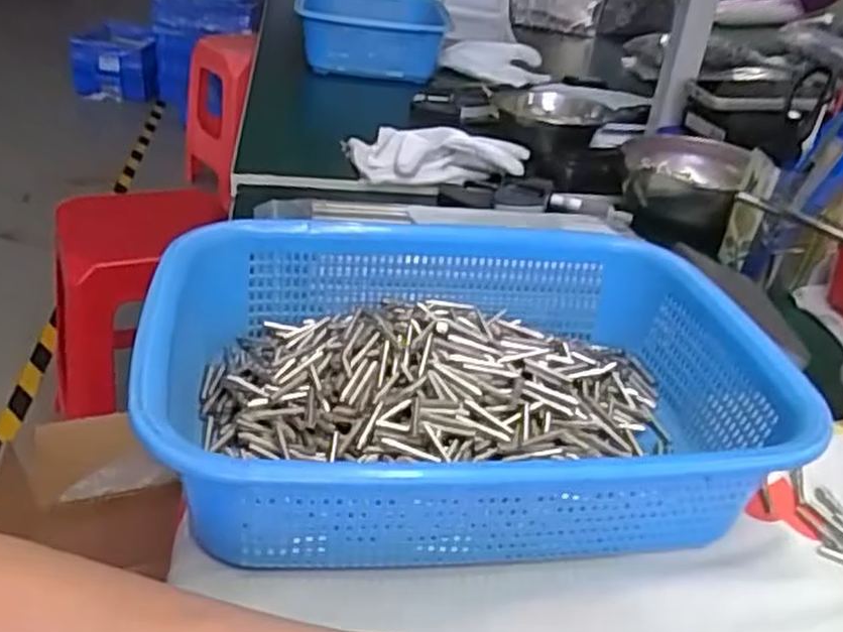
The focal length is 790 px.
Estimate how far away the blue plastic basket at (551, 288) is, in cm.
38.0
